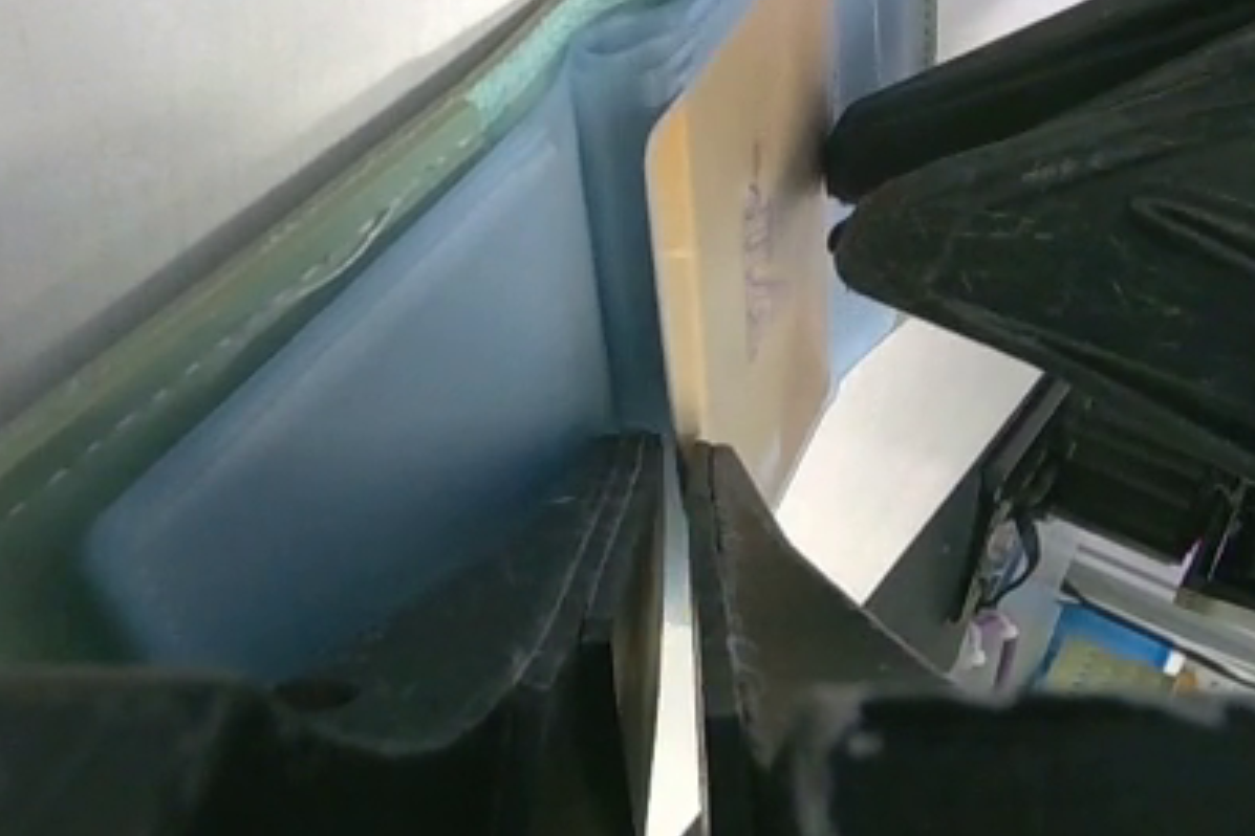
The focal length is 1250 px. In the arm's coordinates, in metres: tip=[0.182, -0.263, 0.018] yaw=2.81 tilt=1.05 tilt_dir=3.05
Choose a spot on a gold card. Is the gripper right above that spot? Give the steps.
Gold card: at (734, 158)
Spot straight below the gripper: (613, 408)
Error right in the image ≈ 0.022 m
Error up in the image ≈ 0.025 m
Image right, in the arm's axes = (cos(yaw), sin(yaw)) = (cos(2.81), sin(2.81)) = (-0.946, 0.326)
Image up, in the arm's axes = (-sin(yaw), cos(yaw)) = (-0.326, -0.946)
Move = error right × image right + error up × image up = 0.022 × (-0.946, 0.326) + 0.025 × (-0.326, -0.946) = (-0.029, -0.016) m
Goal = tip + move = (0.182, -0.263) + (-0.029, -0.016) = (0.153, -0.279) m
Distance to move = √((-0.029)² + (-0.016)²) = 0.033 m
Lined up (within 0.02 m)? 0.033 ≥ 0.02, so no
